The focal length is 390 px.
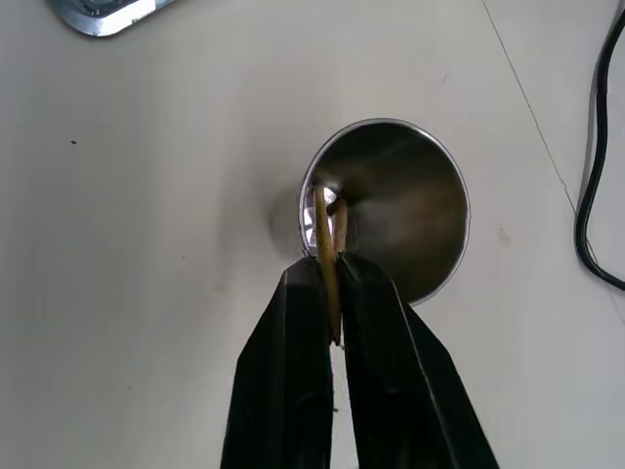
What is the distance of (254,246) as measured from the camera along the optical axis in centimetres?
18.8

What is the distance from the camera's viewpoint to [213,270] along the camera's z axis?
18.0cm

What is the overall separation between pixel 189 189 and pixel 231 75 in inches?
2.40

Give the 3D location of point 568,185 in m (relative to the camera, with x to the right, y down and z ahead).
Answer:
(0.195, -0.036, 0.284)

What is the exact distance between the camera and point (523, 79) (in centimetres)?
27.5

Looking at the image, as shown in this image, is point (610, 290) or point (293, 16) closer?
point (293, 16)

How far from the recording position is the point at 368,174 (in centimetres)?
15.0

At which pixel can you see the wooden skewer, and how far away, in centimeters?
(324, 256), 9.6 centimeters

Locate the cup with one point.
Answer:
[401,206]

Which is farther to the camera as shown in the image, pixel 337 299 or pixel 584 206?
pixel 584 206

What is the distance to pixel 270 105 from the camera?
0.196 meters

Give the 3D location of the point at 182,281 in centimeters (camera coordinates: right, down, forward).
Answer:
(-5.7, 2.2, 17.5)

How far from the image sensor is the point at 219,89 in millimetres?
187

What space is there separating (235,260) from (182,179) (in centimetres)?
4.5

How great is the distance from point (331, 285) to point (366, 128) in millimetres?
54

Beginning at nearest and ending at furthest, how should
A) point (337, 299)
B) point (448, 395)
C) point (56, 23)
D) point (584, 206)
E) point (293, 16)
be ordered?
point (448, 395) → point (337, 299) → point (56, 23) → point (293, 16) → point (584, 206)

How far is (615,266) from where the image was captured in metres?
0.296

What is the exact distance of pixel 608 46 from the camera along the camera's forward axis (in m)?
0.298
